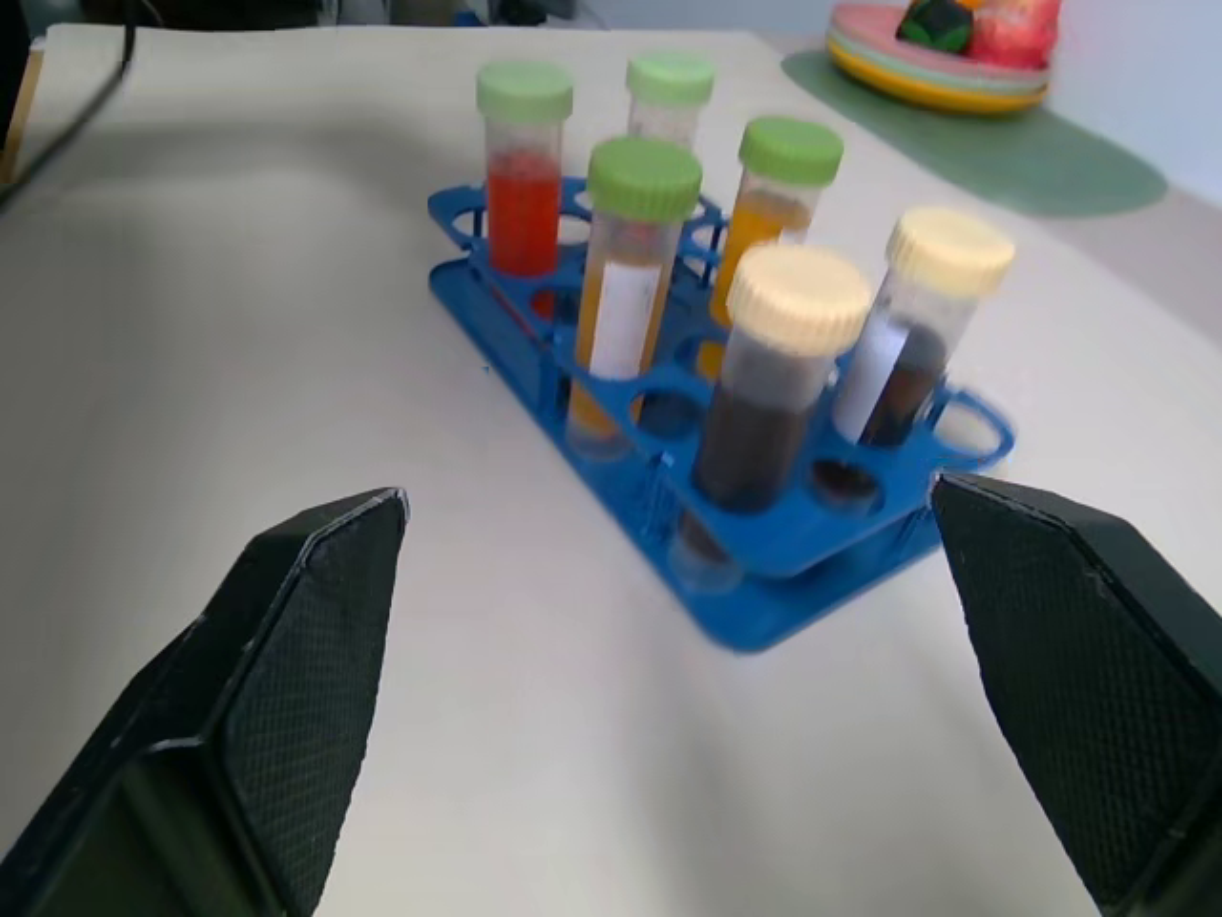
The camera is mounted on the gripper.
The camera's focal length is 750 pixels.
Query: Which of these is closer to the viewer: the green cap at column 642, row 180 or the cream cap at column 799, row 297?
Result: The cream cap.
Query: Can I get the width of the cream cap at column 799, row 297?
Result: ~1.3 inches.
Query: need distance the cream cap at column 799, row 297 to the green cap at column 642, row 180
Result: ~2.6 inches.
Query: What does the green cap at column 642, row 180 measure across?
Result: ~1.3 inches.
